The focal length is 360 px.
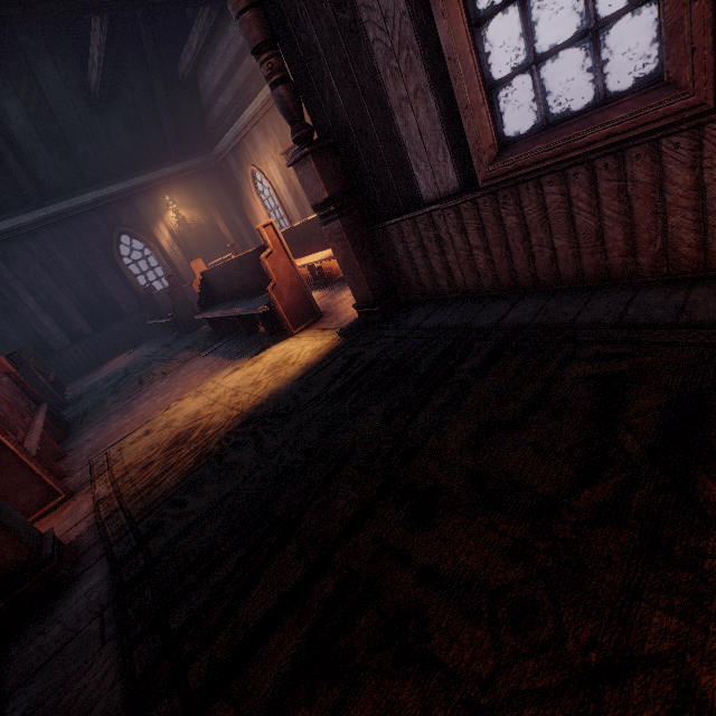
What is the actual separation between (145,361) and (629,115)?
8.07 m

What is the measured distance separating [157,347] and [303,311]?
5.68 m

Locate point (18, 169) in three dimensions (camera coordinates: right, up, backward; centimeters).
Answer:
(-813, 451, -857)

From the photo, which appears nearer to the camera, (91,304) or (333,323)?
(333,323)

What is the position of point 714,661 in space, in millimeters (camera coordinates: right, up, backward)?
(800, -682, -804)

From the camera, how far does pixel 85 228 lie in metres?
10.1

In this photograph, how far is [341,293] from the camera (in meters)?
5.37

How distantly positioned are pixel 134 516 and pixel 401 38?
3.68 metres

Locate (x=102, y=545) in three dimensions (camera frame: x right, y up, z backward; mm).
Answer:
(-1646, -1206, -2305)

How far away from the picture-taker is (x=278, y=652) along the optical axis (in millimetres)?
1216

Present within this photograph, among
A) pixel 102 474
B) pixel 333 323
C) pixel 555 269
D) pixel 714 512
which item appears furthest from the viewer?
pixel 333 323

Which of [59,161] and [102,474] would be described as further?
[59,161]

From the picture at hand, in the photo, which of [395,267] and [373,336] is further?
[395,267]

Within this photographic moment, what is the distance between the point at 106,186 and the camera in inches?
408

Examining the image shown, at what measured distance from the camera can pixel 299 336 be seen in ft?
14.1

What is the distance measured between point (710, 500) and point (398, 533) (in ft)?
3.26

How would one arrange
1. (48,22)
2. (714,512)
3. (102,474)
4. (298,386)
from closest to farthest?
(714,512), (298,386), (102,474), (48,22)

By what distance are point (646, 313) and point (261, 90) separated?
10396 millimetres

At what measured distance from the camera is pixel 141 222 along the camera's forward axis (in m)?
10.9

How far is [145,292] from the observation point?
10.2 m

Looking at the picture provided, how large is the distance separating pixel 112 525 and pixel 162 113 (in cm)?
1191

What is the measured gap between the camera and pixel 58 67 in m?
8.12

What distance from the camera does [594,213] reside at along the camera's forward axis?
2.22 metres
